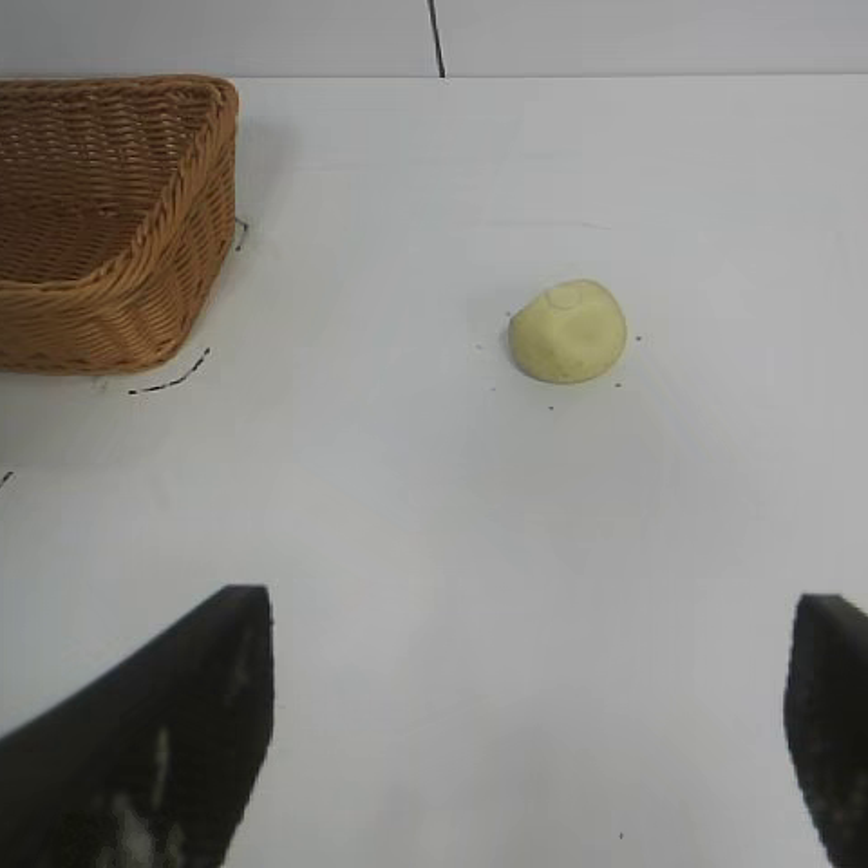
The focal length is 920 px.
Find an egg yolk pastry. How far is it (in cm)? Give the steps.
Pixel: (570, 335)
Edge pixels: (513, 362), (620, 309)
Size in the image = √((620 − 513)² + (362 − 309)²) = 119 px
Real size ≈ 6.4 cm
Distance = focal length × real size / size in the image = 920 × 6.4 / 119 = 49.5 cm
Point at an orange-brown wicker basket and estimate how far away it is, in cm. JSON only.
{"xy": [93, 288], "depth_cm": 43.6}
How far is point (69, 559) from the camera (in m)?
0.435
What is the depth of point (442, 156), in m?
0.644
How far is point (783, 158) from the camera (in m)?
0.625
